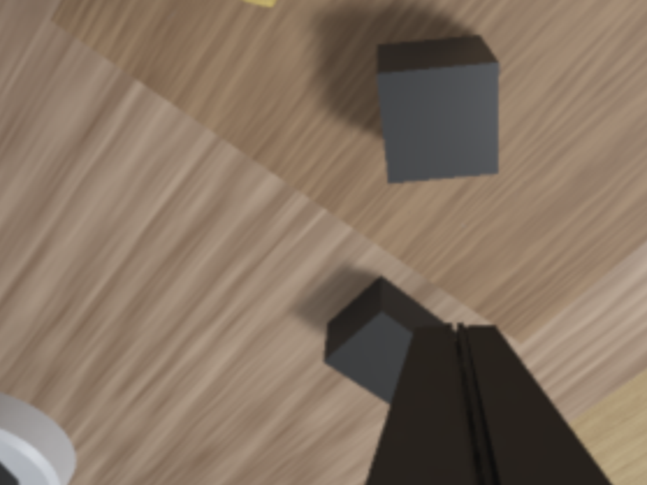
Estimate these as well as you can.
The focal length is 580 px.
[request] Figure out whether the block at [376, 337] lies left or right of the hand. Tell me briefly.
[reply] Left, I think.
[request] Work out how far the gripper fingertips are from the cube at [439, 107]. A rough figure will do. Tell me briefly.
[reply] I'd put it at 10cm.
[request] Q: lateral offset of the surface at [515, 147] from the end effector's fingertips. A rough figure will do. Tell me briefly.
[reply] Probably 4cm to the right.
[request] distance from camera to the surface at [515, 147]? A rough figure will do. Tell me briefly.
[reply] Approximately 22cm.
